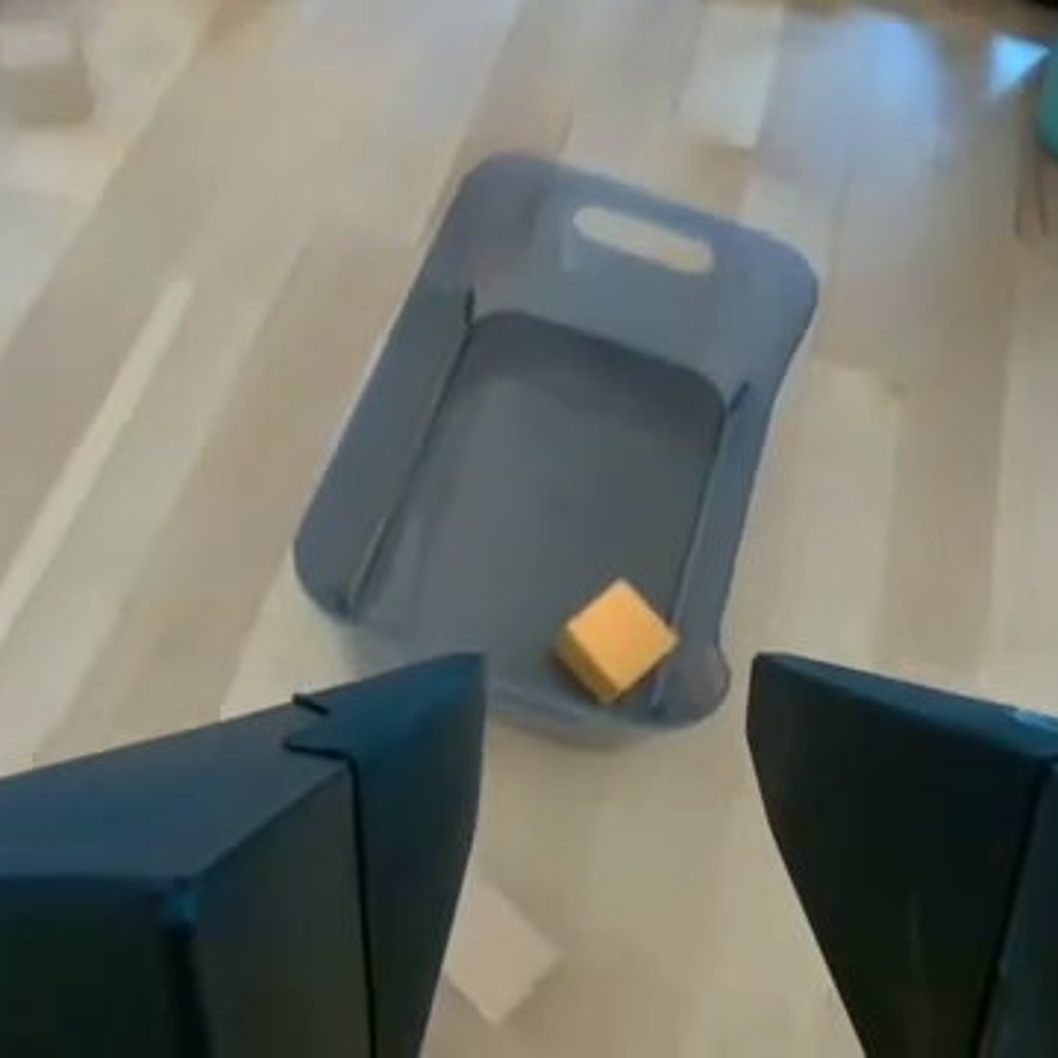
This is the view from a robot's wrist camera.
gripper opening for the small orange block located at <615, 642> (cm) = 4
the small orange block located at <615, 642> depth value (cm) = 34
